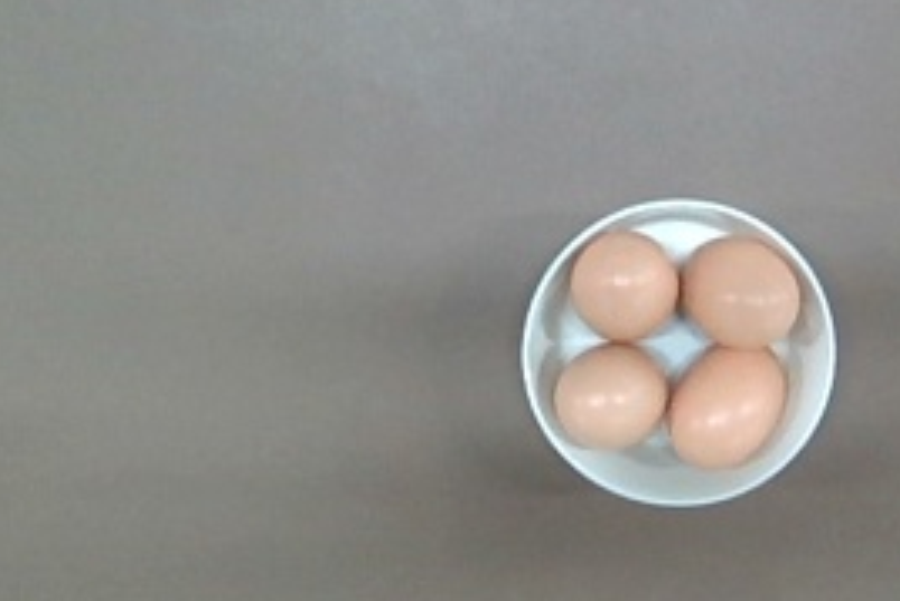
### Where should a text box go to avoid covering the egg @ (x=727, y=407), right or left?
left

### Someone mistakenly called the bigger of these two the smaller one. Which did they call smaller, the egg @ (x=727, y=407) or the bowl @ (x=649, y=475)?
the bowl

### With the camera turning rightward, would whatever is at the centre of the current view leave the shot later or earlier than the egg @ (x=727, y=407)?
earlier

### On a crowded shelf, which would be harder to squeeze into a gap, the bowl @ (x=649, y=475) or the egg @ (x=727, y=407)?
the bowl

